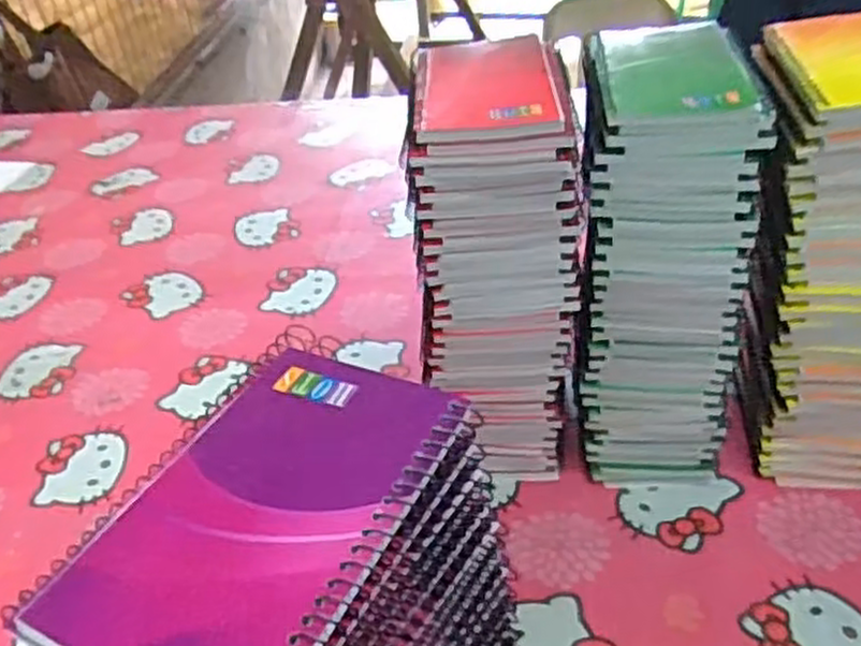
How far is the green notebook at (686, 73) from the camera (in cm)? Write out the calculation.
Endpoints: (600, 94), (756, 77)
Physical size ≈ 9.3 cm
Apparent size = √((756 − 600)² + (94 − 77)²) = 157 px
Focal length ≈ 830 px
Depth = focal length × physical size / apparent size = 830 × 9.3 / 157 = 49.2 cm
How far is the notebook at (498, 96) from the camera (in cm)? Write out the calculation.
Endpoints: (413, 108), (558, 91)
Physical size ≈ 8.7 cm
Apparent size = √((558 − 413)² + (108 − 91)²) = 146 px
Depth = focal length × physical size / apparent size = 830 × 8.7 / 146 = 49.5 cm
